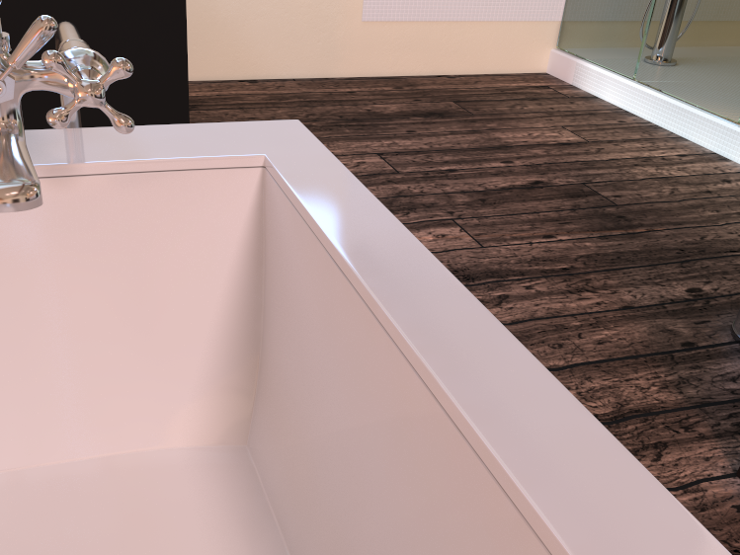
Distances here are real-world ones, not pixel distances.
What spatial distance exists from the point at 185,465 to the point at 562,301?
136cm

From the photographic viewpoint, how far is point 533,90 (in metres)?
4.22

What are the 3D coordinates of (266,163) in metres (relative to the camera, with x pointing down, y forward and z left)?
(-0.14, 1.08, 0.13)

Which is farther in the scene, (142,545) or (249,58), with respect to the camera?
(249,58)

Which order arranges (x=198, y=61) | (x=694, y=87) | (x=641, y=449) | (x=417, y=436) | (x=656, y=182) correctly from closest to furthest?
1. (x=417, y=436)
2. (x=641, y=449)
3. (x=656, y=182)
4. (x=694, y=87)
5. (x=198, y=61)

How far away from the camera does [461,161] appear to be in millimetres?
3193

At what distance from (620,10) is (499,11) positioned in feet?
1.95

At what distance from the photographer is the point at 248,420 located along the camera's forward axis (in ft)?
3.82

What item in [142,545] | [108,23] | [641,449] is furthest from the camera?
[108,23]

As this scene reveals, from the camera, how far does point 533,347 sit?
203cm

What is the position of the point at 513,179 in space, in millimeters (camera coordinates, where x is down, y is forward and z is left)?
(-341, 3058, -498)

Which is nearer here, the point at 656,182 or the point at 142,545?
the point at 142,545

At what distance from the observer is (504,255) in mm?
2478

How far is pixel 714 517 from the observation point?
1.55 metres

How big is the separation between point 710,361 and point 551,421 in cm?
156

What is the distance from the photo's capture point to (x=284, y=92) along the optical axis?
3.88 meters

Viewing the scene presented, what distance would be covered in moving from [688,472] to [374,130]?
211 cm

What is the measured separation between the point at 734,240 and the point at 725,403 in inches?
38.2

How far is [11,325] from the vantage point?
1.05 metres

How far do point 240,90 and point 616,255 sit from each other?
6.55ft

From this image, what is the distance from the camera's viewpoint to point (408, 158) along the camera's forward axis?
10.4ft

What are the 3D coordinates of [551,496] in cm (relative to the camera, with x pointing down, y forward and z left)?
(14, 55, -11)

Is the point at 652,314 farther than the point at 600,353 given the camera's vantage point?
Yes
